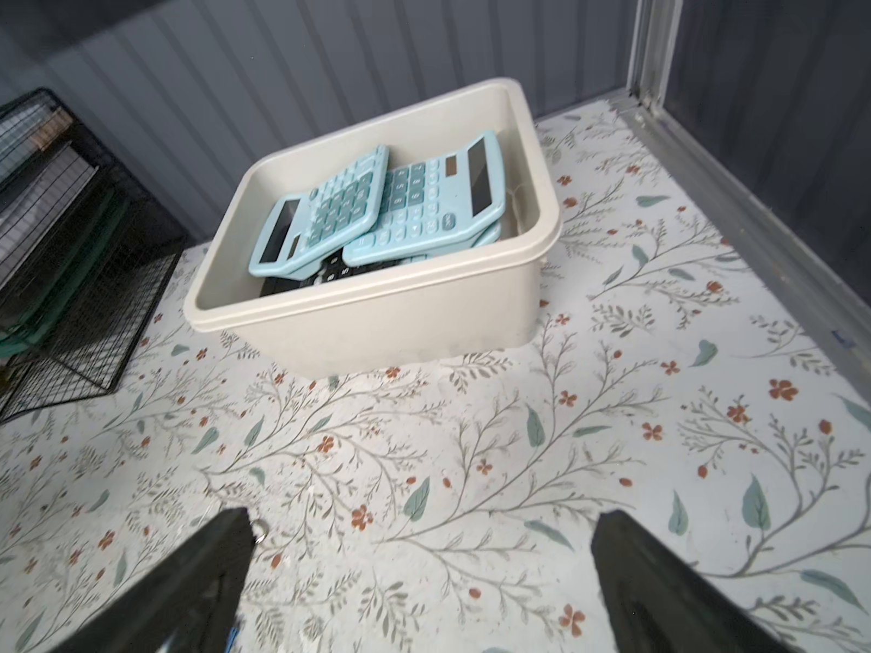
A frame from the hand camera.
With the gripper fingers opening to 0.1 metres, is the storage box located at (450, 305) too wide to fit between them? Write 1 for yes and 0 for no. 1
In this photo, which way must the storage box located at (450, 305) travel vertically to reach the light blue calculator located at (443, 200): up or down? up
